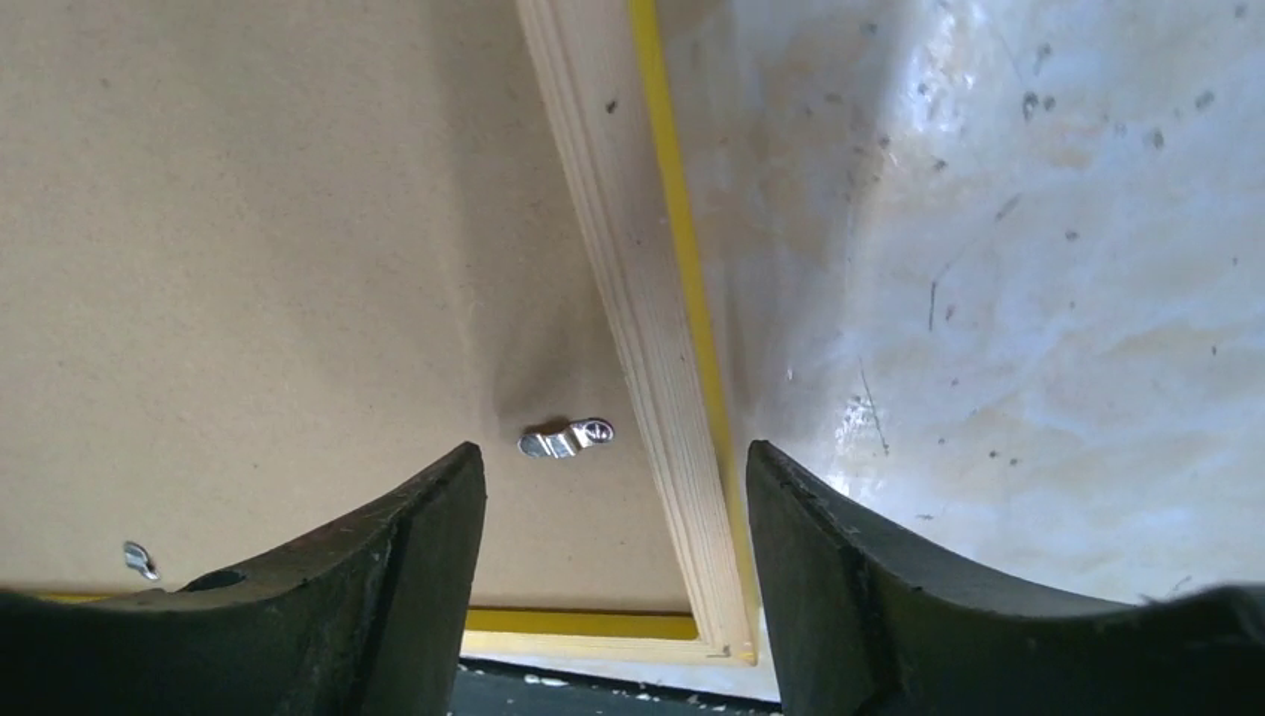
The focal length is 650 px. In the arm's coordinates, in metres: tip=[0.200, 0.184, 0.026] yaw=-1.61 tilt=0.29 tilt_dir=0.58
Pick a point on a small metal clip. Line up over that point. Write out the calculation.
Small metal clip: pixel (587, 433)
Spot straight below the gripper: (625, 417)
Error right in the picture ~ -0.010 m
Error up in the picture ~ -0.007 m
Picture right, in the arm's axes = (cos(yaw), sin(yaw)) = (cos(-1.61), sin(-1.61)) = (-0.039, -0.999)
Picture up, in the arm's axes = (-sin(yaw), cos(yaw)) = (0.999, -0.039)
Move = error right * picture right + error up * picture up = -0.010 * (-0.039, -0.999) + (-0.007) * (0.999, -0.039) = (-0.007, 0.010) m
Target = tip + move = (0.200, 0.184) + (-0.007, 0.010) = (0.193, 0.194) m
Distance to move = sqrt((-0.007)**2 + 0.010**2) = 0.012 m
Already lined up (within 0.02 m)? 0.012 < 0.02, so yes
